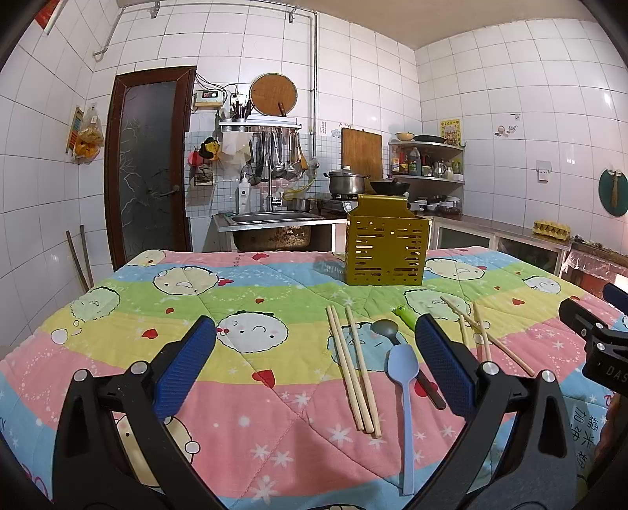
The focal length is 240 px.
If I'm looking through this camera, how far away is the surface at (462, 320) (feet)?

1.0

Camera-to-surface at (236, 183) range (feet)?

5.3

Checking: how far is the surface at (344, 429) from the surface at (316, 70) (feet)?

7.2

Camera distance of the surface at (316, 70) (feet)?

5.3

Estimate how far from the lens the surface at (509, 310) is. Give it in feet.

1.0

Farther one, the surface at (344, 429) or the surface at (247, 82)?

surface at (247, 82)

Estimate the camera's range to the surface at (205, 79). Give it in feet.

4.3

